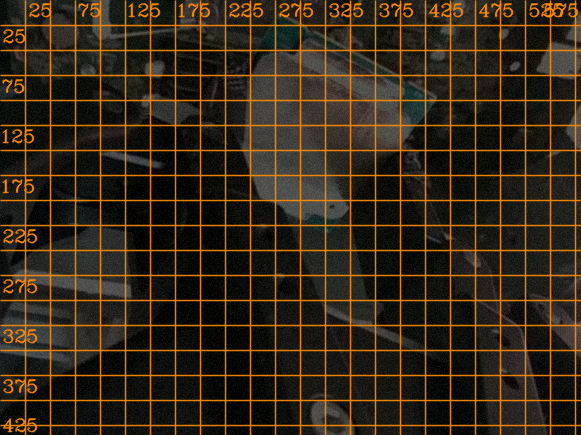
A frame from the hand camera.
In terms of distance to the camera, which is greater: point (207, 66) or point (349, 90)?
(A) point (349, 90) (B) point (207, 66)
B
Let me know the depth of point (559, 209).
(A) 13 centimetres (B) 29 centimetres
B
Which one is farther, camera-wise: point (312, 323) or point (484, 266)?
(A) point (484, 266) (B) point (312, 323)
A
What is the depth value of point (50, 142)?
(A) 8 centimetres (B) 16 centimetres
A
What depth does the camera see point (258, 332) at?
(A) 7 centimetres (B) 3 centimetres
A
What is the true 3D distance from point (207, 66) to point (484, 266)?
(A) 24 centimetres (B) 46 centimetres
A
